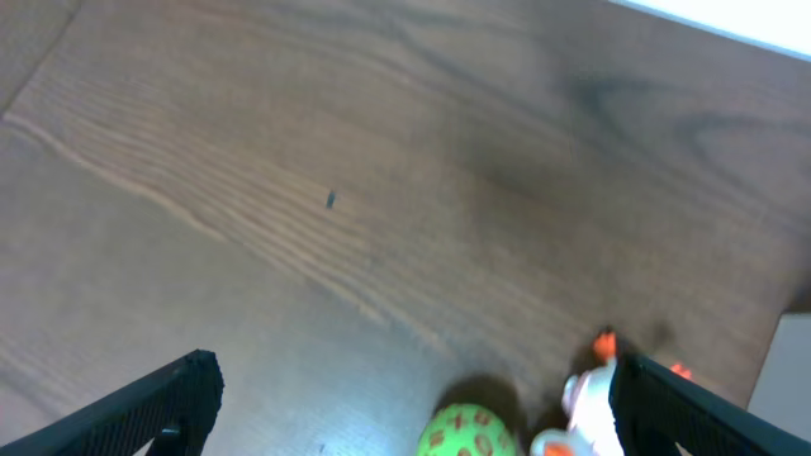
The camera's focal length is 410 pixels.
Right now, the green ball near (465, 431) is 0.190 m from the gripper tips.
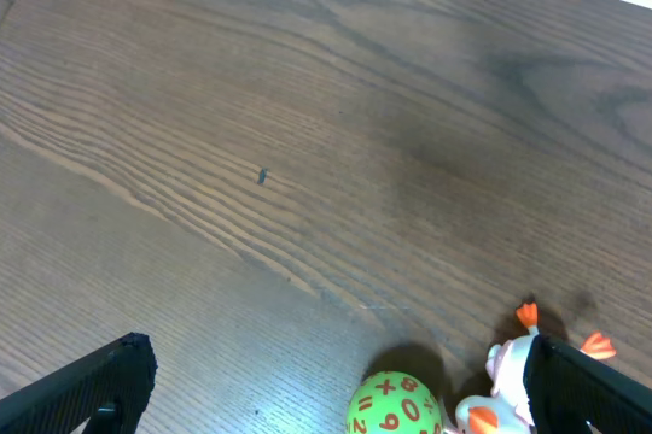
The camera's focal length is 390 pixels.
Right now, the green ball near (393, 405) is 0.184 m from the gripper tips.
